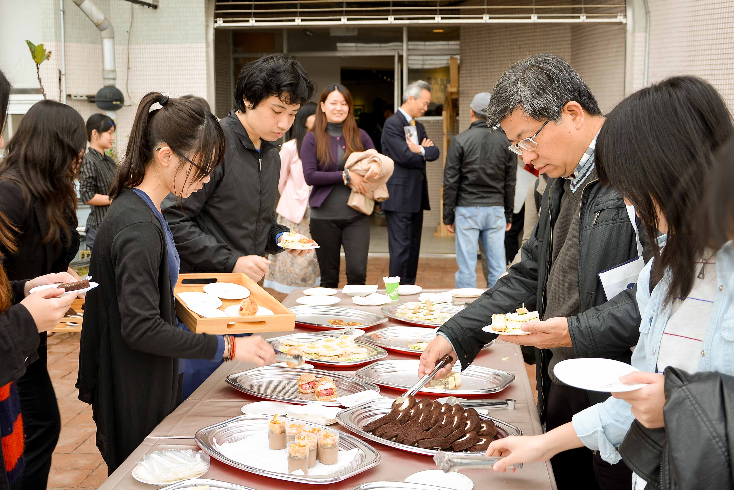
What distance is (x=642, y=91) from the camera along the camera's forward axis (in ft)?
4.61

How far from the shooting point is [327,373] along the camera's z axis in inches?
90.5

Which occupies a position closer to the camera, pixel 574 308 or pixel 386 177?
pixel 574 308

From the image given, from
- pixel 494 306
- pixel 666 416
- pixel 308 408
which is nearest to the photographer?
pixel 666 416

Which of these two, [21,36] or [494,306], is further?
[21,36]

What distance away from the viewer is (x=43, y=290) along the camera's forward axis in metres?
1.57

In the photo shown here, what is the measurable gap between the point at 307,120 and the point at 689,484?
512cm

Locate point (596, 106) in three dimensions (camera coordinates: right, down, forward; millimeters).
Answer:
(755, -456, 2151)

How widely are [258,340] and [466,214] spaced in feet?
13.2

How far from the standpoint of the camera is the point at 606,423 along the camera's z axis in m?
1.45

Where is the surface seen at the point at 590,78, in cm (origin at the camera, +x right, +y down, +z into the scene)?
(286, -213, 838)

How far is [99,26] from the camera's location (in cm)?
767

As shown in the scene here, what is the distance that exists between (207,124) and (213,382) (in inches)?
34.8

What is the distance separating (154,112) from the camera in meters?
2.11

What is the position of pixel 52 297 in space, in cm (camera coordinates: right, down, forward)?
(-78, 13, 160)

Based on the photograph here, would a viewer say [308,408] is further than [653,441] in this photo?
Yes

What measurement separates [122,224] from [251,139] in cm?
115

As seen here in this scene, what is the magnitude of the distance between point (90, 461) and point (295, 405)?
1.92 m

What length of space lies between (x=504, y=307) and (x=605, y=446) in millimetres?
1036

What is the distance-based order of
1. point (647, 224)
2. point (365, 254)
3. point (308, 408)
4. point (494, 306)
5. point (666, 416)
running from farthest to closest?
point (365, 254)
point (494, 306)
point (308, 408)
point (647, 224)
point (666, 416)

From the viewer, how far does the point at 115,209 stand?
1984 mm

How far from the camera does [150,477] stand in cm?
154

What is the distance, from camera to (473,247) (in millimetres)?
5880
